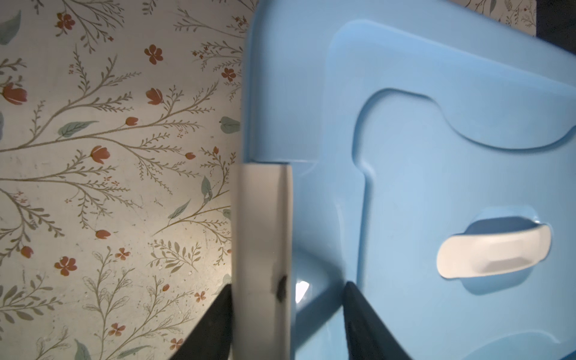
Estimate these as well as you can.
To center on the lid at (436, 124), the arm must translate right.
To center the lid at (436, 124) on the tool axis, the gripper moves 79mm to the right and 64mm up.
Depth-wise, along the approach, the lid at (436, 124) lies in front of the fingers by 44mm.
